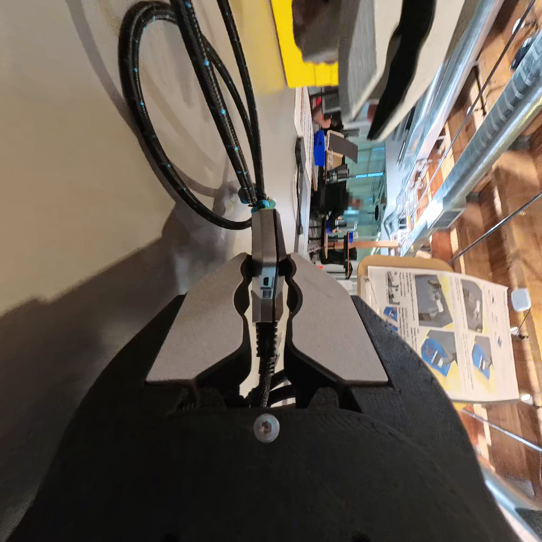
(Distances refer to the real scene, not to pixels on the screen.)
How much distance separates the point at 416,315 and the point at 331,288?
1.780ft

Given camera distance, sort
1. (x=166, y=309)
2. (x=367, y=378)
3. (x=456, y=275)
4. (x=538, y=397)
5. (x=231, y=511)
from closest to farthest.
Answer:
(x=231, y=511) < (x=367, y=378) < (x=166, y=309) < (x=456, y=275) < (x=538, y=397)

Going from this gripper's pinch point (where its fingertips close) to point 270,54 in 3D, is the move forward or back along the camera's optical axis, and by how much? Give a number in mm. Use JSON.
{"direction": "forward", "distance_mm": 176}

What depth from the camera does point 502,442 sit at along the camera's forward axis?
3215mm

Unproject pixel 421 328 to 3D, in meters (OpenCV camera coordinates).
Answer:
(0.345, 0.132, 0.521)

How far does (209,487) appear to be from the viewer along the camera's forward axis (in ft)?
0.137

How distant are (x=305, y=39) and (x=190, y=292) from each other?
17.1cm

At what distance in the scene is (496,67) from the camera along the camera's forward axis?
3149mm

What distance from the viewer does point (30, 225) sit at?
7.5 centimetres

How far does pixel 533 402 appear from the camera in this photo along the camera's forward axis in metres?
2.960

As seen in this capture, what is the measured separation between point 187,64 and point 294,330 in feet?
0.599

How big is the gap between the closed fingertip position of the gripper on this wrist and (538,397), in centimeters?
469.2

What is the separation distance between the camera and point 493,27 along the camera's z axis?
3666 millimetres

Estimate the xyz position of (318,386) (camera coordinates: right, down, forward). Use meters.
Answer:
(0.014, 0.034, 0.068)

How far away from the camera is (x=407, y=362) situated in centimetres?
6.8

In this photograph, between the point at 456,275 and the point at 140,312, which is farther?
the point at 456,275

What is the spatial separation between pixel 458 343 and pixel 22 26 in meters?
0.712

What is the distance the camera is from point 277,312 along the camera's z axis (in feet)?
0.443

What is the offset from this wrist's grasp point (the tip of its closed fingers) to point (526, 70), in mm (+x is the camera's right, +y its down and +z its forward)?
(2385, -1864, 1979)

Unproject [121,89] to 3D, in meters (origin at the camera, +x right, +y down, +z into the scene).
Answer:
(-0.069, -0.084, 0.105)

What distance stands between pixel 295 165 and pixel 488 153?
369.9cm

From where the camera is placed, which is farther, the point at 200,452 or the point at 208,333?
the point at 208,333

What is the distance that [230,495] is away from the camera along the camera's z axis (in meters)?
0.041

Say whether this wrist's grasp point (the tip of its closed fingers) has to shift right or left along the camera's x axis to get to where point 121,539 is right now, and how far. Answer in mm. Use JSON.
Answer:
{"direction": "left", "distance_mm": 23}

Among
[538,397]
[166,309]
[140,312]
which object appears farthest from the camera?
[538,397]

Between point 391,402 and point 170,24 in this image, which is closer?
point 391,402

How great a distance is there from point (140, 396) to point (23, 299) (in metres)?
0.053
